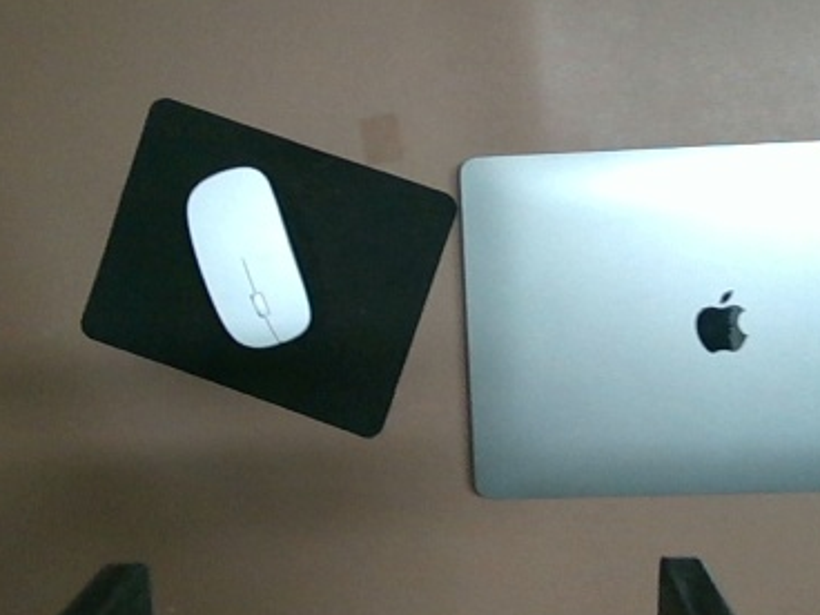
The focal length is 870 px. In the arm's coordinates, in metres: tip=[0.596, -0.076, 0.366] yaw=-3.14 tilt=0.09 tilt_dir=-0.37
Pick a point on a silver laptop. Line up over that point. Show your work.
Silver laptop: pixel (707, 319)
Spot straight below the gripper: (500, 320)
Error right in the picture ~ 0.124 m
Error up in the picture ~ 0.000 m
Picture right, in the arm's axes = (cos(yaw), sin(yaw)) = (cos(-3.14), sin(-3.14)) = (-1.000, -0.002)
Picture up, in the arm's axes = (-sin(yaw), cos(yaw)) = (0.002, -1.000)
Move = error right * picture right + error up * picture up = 0.124 * (-1.000, -0.002) + 0.000 * (0.002, -1.000) = (-0.124, 0.000) m
Target = tip + move = (0.596, -0.076) + (-0.124, 0.000) = (0.472, -0.076) m
Length of the move = sqrt((-0.124)**2 + 0.000**2) = 0.124 m
Lined up to begin with (within 0.02 m)? 0.124 >= 0.02, so no
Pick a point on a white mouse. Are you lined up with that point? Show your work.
White mouse: pixel (250, 275)
Spot straight below the gripper: (500, 320)
Error right in the picture ~ -0.151 m
Error up in the picture ~ 0.031 m
Picture right, in the arm's axes = (cos(yaw), sin(yaw)) = (cos(-3.14), sin(-3.14)) = (-1.000, -0.002)
Picture up, in the arm's axes = (-sin(yaw), cos(yaw)) = (0.002, -1.000)
Move = error right * picture right + error up * picture up = -0.151 * (-1.000, -0.002) + 0.031 * (0.002, -1.000) = (0.151, -0.031) m
Target = tip + move = (0.596, -0.076) + (0.151, -0.031) = (0.747, -0.107) m
Length of the move = sqrt(0.151**2 + (-0.031)**2) = 0.154 m
Lined up (within 0.02 m)? 0.154 >= 0.02, so no
